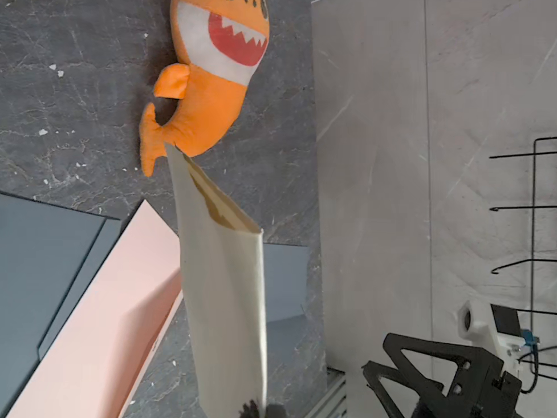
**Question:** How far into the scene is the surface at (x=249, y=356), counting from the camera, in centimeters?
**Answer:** It's about 8.9 centimeters away.

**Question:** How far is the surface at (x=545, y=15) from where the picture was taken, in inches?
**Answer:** About 23.1 inches.

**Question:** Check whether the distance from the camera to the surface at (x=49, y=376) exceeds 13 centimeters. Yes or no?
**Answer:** yes

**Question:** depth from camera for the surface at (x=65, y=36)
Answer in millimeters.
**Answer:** Somewhere near 329 millimeters.

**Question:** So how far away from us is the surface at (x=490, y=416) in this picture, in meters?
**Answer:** About 0.285 meters from the camera.

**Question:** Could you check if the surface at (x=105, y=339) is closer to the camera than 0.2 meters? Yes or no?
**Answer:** no

